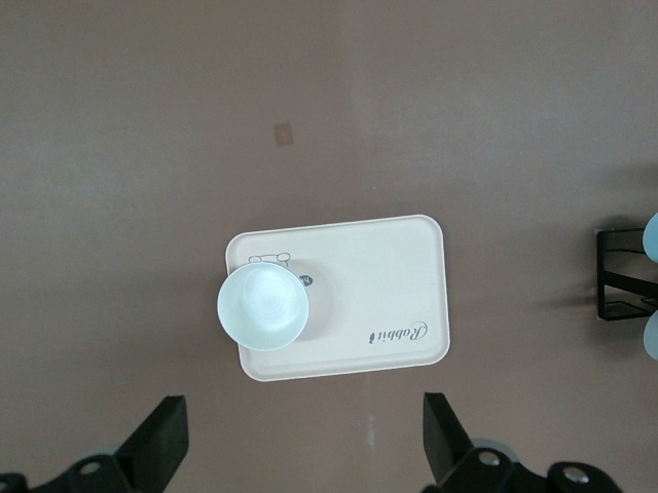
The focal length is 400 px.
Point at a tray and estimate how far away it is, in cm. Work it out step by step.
Position in the image: (373, 274)
Opposite edges: (331, 223), (347, 372)
Size in pixels = √((347 - 331)² + (372 - 223)²) = 150 px
Actual size ≈ 21.9 cm
Distance = focal length · actual size / size in pixels = 400 · 21.9 / 150 = 58.4 cm
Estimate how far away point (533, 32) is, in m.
0.530
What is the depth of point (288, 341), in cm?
52.8
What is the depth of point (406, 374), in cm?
59.0
